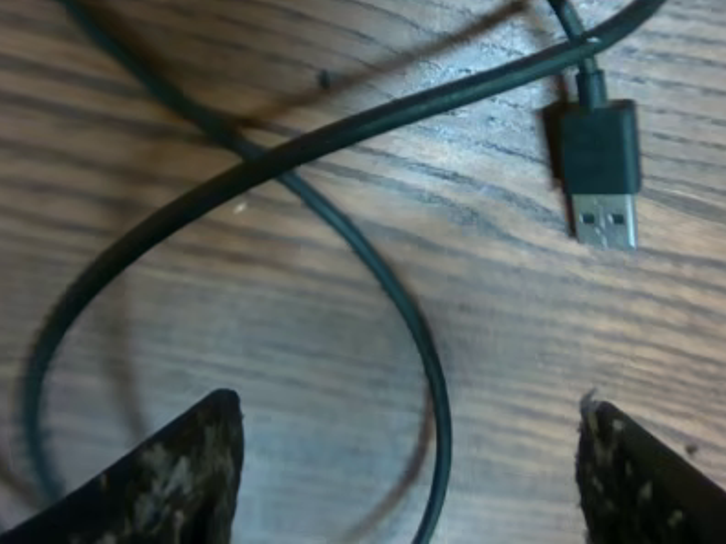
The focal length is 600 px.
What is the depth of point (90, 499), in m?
0.06
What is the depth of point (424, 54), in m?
0.12
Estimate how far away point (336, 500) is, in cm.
13.7
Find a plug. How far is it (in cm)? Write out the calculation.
Pixel: (594, 130)
Edges: (561, 180), (640, 173)
Span in pixels = √((640 − 561)² + (180 − 173)²) = 79 px
Real span ≈ 1.5 cm
Distance from the camera = focal length × real span ÷ span in pixels = 600 × 1.5 ÷ 79 = 11.4 cm
